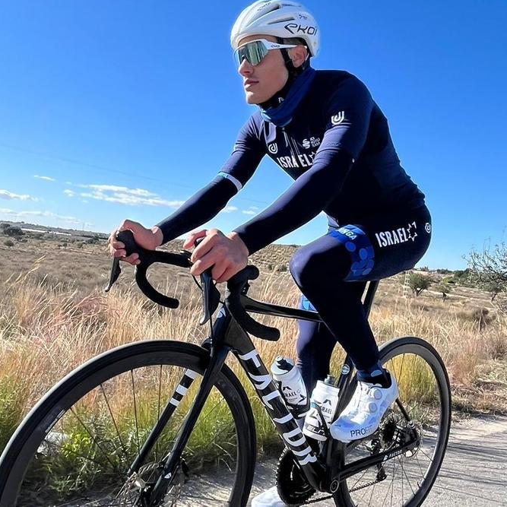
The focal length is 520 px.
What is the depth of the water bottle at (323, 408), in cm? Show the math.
Endpoints: (330, 376), (312, 439)
Actual span ≈ 28.0 cm
Span in the image = √((330 - 312)² + (439 - 376)²) = 66 px
Distance = focal length · actual span / span in the image = 520 · 28.0 / 66 = 220.6 cm
